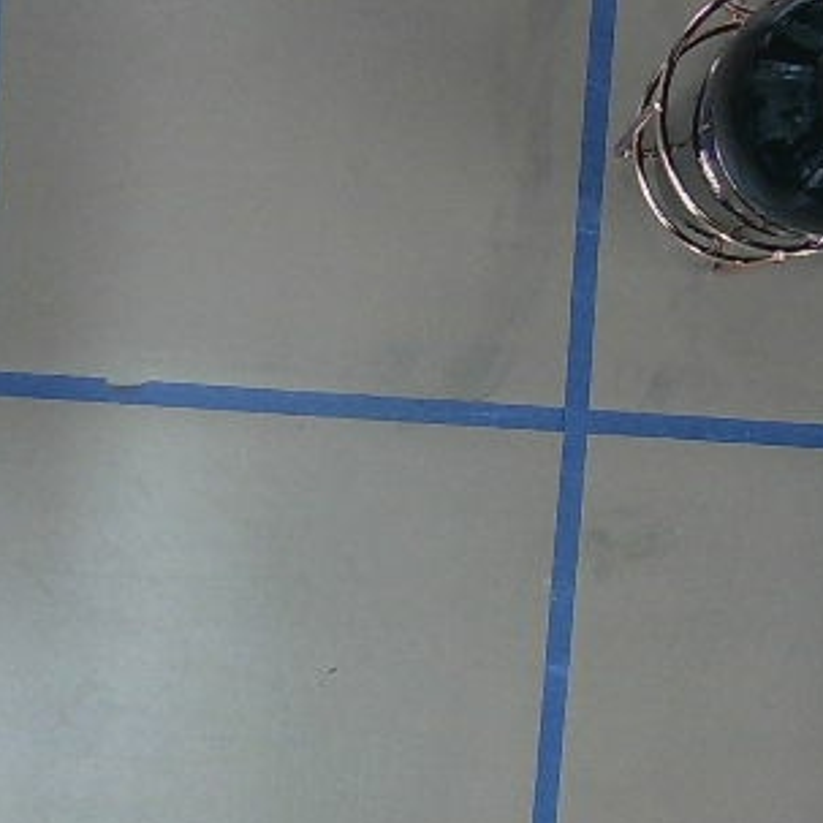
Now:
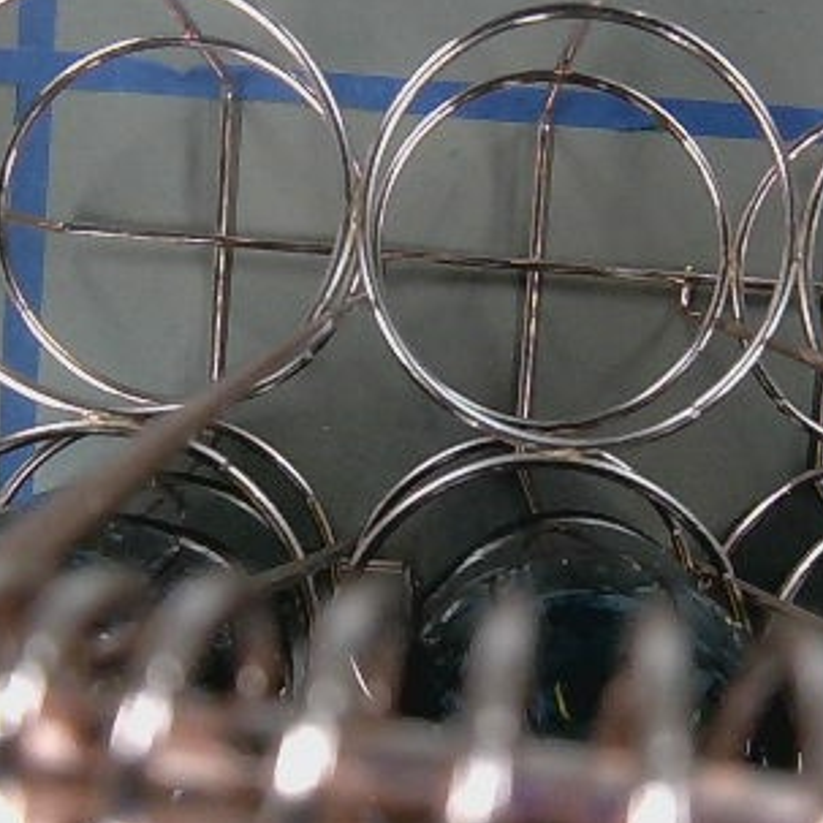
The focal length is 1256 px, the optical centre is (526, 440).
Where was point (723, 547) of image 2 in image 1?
out of view
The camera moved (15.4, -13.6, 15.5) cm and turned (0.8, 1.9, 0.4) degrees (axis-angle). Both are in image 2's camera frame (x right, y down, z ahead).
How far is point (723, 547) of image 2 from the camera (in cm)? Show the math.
Same point in image 1: out of view, so can't triangulate
Depth: about 36.0 cm
